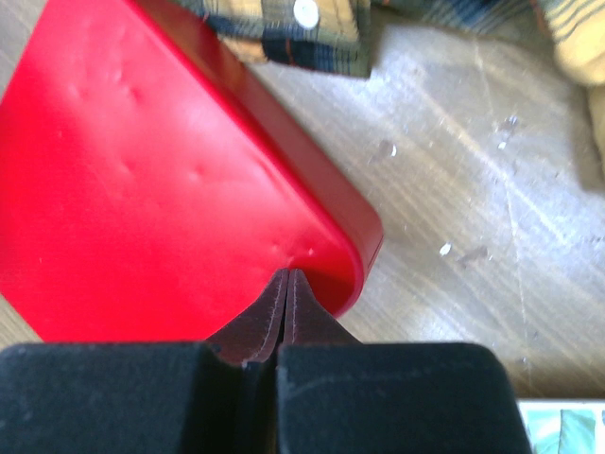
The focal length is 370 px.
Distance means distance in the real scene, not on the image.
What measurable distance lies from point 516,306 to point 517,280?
1.4 cm

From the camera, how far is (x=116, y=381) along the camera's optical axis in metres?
0.032

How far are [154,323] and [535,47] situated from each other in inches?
8.45

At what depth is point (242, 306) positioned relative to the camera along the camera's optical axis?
160mm

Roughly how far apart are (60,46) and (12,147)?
0.060m

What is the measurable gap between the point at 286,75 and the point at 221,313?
0.417 ft

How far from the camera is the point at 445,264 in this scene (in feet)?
0.639

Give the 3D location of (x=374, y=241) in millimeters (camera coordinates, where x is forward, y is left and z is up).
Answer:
(178, -33, -6)

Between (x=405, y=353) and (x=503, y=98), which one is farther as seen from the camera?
(x=503, y=98)

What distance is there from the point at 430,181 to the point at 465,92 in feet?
0.145

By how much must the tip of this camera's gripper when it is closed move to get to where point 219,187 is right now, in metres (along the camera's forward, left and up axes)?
(0.000, 0.028, 0.036)

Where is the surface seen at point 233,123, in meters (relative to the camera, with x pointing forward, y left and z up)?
(0.142, 0.027, 0.040)

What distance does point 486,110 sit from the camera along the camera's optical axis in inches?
6.75

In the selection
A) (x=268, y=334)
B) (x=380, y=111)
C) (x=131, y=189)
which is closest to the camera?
(x=268, y=334)

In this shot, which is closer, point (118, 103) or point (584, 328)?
point (118, 103)

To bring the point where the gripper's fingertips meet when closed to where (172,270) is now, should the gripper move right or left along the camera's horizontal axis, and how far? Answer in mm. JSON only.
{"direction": "left", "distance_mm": 54}

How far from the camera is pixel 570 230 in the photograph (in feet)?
0.565

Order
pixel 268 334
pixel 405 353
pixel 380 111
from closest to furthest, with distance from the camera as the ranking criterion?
1. pixel 405 353
2. pixel 268 334
3. pixel 380 111

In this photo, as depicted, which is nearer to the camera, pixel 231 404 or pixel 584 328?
pixel 231 404

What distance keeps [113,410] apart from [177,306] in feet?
0.492

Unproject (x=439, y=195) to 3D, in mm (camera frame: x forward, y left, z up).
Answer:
(188, -68, 17)

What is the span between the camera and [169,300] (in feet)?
0.566

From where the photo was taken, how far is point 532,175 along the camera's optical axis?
0.563ft

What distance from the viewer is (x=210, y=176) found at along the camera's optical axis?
0.150 metres

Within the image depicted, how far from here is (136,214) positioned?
16.6 centimetres

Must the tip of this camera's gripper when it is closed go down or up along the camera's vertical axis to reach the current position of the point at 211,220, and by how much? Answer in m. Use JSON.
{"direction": "up", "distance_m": 0.023}

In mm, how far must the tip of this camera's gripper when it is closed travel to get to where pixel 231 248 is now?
28
